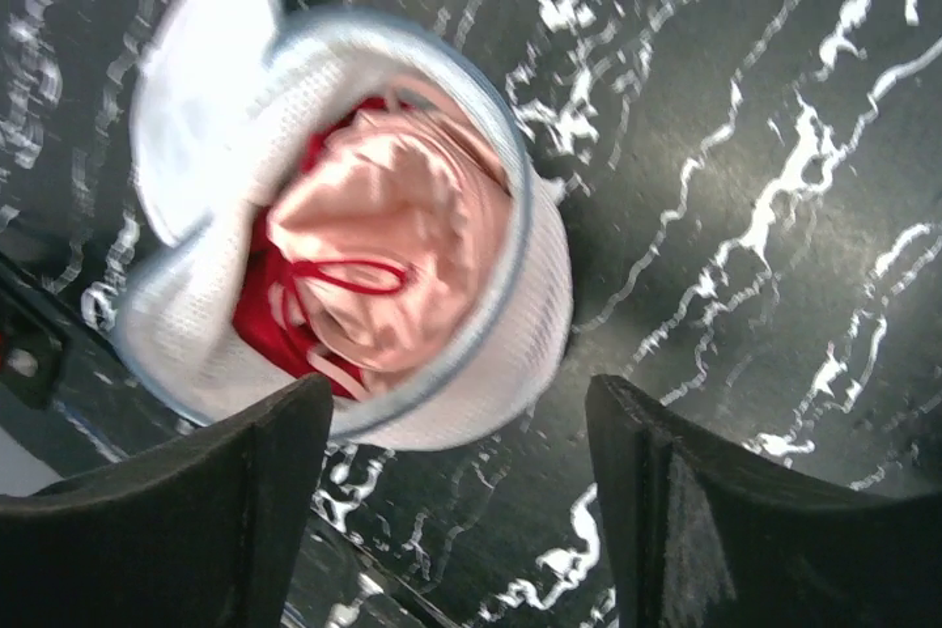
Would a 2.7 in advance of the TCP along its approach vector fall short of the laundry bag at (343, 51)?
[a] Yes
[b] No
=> [a]
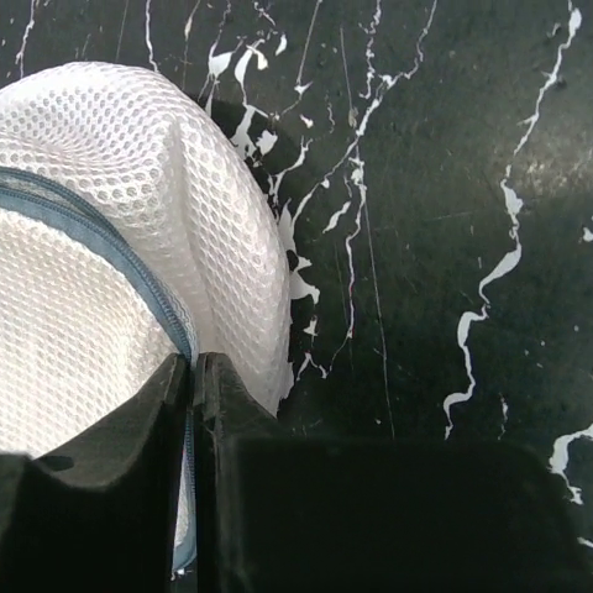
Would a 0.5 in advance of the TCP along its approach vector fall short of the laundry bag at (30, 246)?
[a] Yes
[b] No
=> [a]
